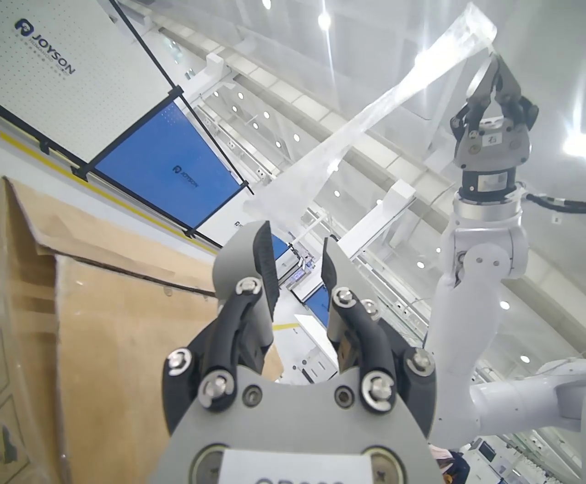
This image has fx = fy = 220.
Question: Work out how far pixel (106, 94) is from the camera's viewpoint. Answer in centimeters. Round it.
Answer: Depth: 155 centimeters.

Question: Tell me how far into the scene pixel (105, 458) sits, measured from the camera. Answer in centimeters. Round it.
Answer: I'd estimate 9 centimeters.

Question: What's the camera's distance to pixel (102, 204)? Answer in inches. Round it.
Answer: I'd estimate 72 inches.

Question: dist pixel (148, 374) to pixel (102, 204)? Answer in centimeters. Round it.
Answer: Close to 237 centimeters.

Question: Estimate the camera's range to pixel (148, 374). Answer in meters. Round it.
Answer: 0.13 meters.

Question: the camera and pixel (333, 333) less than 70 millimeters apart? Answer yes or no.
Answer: no

